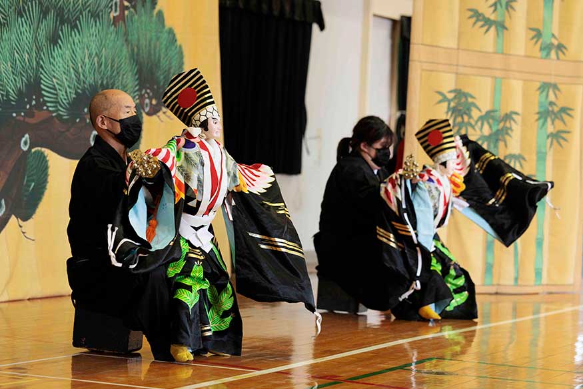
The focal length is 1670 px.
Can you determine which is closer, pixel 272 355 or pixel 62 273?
pixel 272 355

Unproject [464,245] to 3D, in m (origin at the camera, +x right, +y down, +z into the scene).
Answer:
(1.34, 0.39, 13.02)

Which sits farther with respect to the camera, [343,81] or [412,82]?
[343,81]

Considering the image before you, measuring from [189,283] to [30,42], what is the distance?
416 centimetres

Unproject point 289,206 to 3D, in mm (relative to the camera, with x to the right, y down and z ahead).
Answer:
(-21, 124, 17200)

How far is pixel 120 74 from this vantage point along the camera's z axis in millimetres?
11443

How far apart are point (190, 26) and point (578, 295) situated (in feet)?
12.3

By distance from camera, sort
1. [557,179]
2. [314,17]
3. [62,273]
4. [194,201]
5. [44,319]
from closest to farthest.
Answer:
1. [194,201]
2. [44,319]
3. [62,273]
4. [557,179]
5. [314,17]

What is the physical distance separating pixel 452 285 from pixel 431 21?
3.40 m

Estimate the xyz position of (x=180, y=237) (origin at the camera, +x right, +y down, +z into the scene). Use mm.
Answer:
(-445, 171, 6683)

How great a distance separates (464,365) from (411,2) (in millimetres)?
11980

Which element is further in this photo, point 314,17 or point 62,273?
point 314,17

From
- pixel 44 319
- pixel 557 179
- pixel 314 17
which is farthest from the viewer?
pixel 314 17

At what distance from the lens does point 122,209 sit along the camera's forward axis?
247 inches

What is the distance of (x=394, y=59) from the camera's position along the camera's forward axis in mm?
18703

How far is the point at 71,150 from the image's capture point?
10906 mm

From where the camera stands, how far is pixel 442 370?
262 inches

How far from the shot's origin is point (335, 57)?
1780 cm

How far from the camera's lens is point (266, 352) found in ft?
23.9

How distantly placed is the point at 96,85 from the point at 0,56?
3.99 ft

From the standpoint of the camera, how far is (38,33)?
10472mm

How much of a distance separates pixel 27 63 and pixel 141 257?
428cm

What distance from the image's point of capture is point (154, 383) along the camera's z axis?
227 inches
